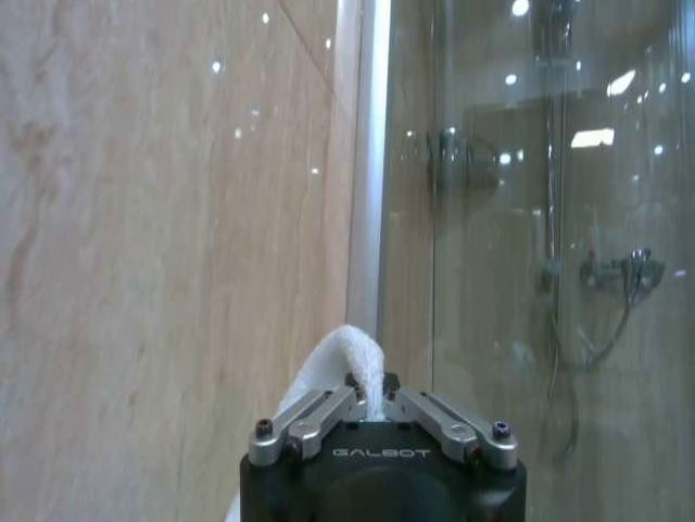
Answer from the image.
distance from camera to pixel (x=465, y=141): 124.4 cm
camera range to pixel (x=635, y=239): 104.3 cm
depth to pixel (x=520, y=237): 113.1 cm
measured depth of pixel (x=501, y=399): 108.3 cm
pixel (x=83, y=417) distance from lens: 13.5 cm
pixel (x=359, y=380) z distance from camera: 16.5 cm
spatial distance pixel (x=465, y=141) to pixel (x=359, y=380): 120.1 cm
